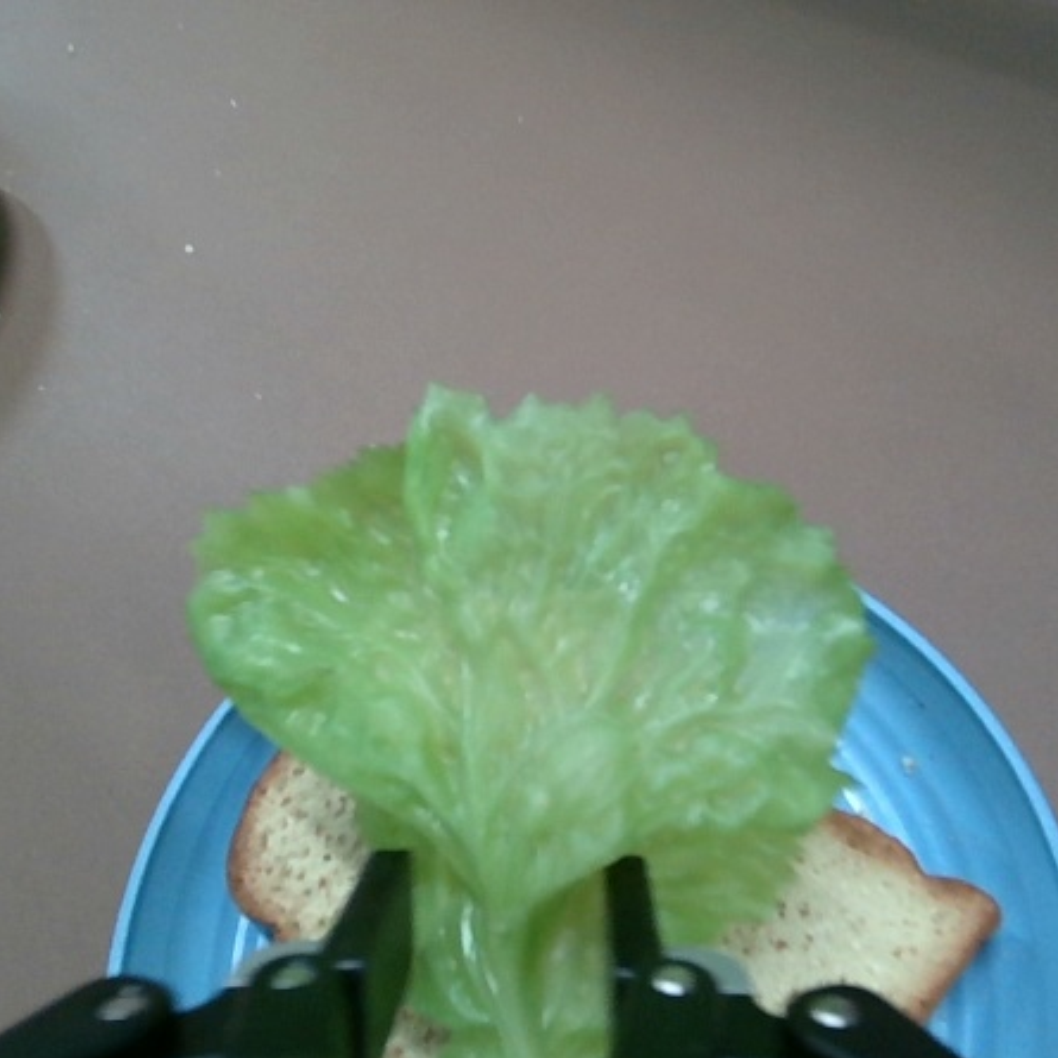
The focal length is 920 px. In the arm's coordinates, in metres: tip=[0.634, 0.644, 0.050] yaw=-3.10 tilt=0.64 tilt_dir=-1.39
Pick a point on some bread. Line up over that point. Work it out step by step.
Bread: at (890, 928)
Going straight down, the gripper lands at: (511, 909)
Error right in the picture ≈ 0.072 m
Error up in the picture ≈ -0.001 m
Picture right, in the arm's axes = (cos(yaw), sin(yaw)) = (cos(-3.10), sin(-3.10)) = (-0.999, -0.042)
Picture up, in the arm's axes = (-sin(yaw), cos(yaw)) = (0.042, -0.999)
Move = error right × picture right + error up × picture up = 0.072 × (-0.999, -0.042) + (-0.001) × (0.042, -0.999) = (-0.072, -0.002) m
New position = tip + move = (0.634, 0.644) + (-0.072, -0.002) = (0.562, 0.642) m
Length of the move = √((-0.072)² + (-0.002)²) = 0.072 m
Lined up before the move (within 0.02 m)? 0.072 ≥ 0.02, so no
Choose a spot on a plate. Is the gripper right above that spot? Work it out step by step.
Plate: at (942, 778)
Going straight down, the gripper lands at: (511, 909)
Error right in the picture ≈ 0.089 m
Error up in the picture ≈ 0.030 m
Picture right, in the arm's axes = (cos(yaw), sin(yaw)) = (cos(-3.10), sin(-3.10)) = (-0.999, -0.042)
Picture up, in the arm's axes = (-sin(yaw), cos(yaw)) = (0.042, -0.999)
Move = error right × picture right + error up × picture up = 0.089 × (-0.999, -0.042) + 0.030 × (0.042, -0.999) = (-0.088, -0.034) m
New position = tip + move = (0.634, 0.644) + (-0.088, -0.034) = (0.546, 0.610) m
Length of the move = √((-0.088)² + (-0.034)²) = 0.094 m
Lined up (within 0.02 m)? 0.094 ≥ 0.02, so no
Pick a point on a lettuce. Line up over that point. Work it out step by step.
Lettuce: at (569, 647)
Going straight down, the gripper lands at: (511, 909)
Error right in the picture ≈ 0.014 m
Error up in the picture ≈ 0.035 m
Picture right, in the arm's axes = (cos(yaw), sin(yaw)) = (cos(-3.10), sin(-3.10)) = (-0.999, -0.042)
Picture up, in the arm's axes = (-sin(yaw), cos(yaw)) = (0.042, -0.999)
Move = error right × picture right + error up × picture up = 0.014 × (-0.999, -0.042) + 0.035 × (0.042, -0.999) = (-0.013, -0.036) m
New position = tip + move = (0.634, 0.644) + (-0.013, -0.036) = (0.621, 0.608) m
Length of the move = √((-0.013)² + (-0.036)²) = 0.038 m
Lined up before the move (within 0.02 m)? 0.038 ≥ 0.02, so no
